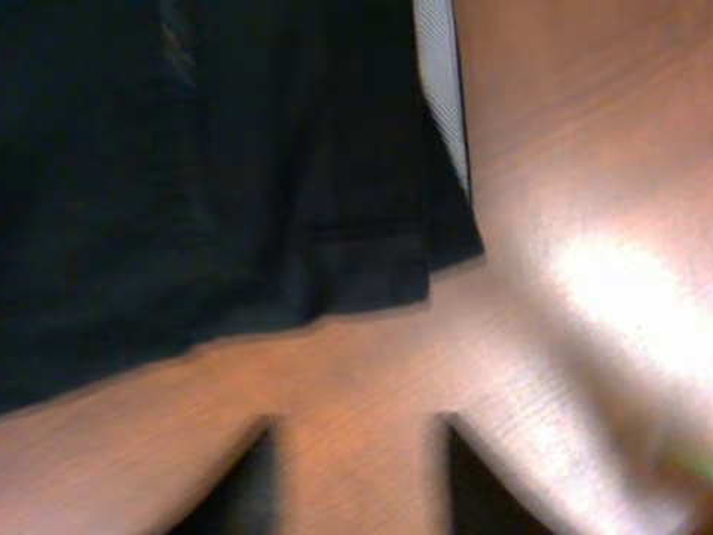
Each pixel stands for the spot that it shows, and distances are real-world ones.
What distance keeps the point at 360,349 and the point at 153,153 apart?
0.432ft

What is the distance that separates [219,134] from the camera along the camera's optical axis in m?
0.212

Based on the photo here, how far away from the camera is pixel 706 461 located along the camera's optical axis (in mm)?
320

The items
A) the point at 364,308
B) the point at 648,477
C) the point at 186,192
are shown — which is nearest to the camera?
the point at 186,192

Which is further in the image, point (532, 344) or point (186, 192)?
point (532, 344)

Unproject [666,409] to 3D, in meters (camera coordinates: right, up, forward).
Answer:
(0.199, -0.091, 0.304)

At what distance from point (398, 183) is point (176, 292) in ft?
0.380

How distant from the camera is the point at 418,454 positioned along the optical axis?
25.9 cm

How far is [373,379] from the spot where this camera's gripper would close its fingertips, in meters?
0.154

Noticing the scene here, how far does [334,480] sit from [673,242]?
24.5 cm

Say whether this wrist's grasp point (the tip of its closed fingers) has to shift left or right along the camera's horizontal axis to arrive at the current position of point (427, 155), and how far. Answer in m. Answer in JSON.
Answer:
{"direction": "right", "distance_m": 0.035}

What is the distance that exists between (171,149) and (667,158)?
27.7cm

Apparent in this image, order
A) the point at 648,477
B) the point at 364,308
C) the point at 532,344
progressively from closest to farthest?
the point at 364,308 < the point at 532,344 < the point at 648,477

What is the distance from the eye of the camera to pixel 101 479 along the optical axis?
21.7cm

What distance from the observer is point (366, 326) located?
0.243m

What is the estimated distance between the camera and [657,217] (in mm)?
286

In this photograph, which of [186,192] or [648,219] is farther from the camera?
[648,219]

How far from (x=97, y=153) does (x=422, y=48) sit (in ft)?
0.515

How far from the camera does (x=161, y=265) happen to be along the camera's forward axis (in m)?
0.214

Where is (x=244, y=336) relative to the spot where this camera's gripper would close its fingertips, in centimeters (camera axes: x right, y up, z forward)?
(-5.3, 0.1, 13.2)

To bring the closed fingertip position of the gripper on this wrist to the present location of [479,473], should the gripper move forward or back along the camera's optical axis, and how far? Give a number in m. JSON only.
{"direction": "back", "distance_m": 0.028}

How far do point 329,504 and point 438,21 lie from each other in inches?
9.86

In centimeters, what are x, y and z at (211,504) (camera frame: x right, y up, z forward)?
(-1.9, -3.0, 6.1)

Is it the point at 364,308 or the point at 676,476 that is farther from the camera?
the point at 676,476

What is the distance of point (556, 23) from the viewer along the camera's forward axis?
0.835 ft

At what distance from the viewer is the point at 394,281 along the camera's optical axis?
242 mm

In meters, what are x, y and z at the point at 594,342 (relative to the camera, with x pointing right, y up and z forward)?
(0.141, -0.045, 0.283)
